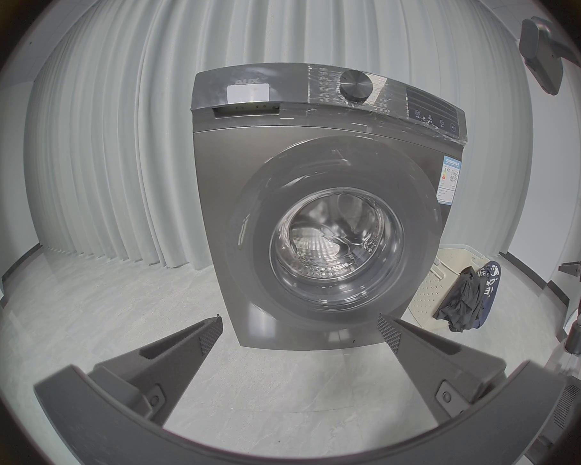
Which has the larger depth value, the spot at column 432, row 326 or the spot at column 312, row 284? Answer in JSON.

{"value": "spot at column 432, row 326"}

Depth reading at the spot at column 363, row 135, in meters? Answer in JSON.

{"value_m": 0.254}

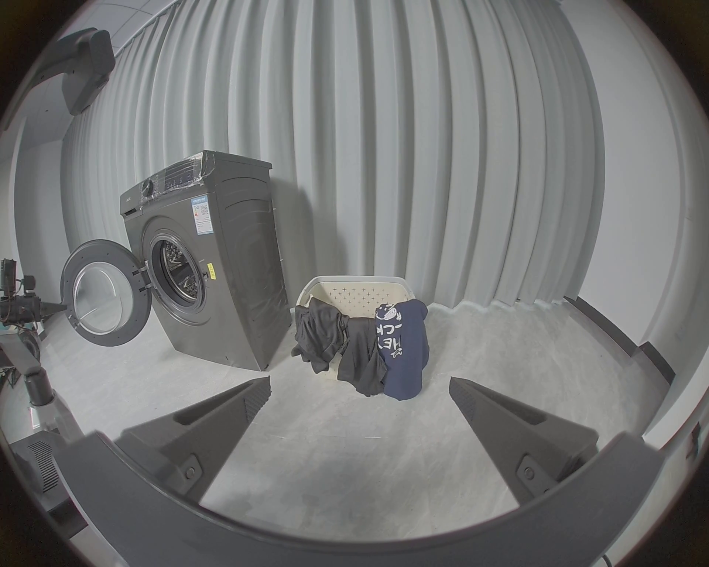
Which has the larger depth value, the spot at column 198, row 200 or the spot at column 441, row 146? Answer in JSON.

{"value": "spot at column 441, row 146"}

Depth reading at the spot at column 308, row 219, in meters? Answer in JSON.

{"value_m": 0.955}

